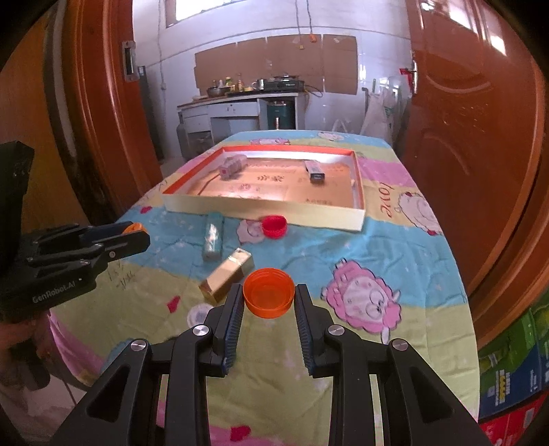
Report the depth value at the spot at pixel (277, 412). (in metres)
0.110m
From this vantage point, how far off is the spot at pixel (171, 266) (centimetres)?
22.8cm
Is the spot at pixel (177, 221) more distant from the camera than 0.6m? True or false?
false
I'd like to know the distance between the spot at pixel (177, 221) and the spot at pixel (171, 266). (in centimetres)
9.2cm
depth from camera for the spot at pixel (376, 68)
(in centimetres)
138.0cm
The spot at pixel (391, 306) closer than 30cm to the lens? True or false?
true
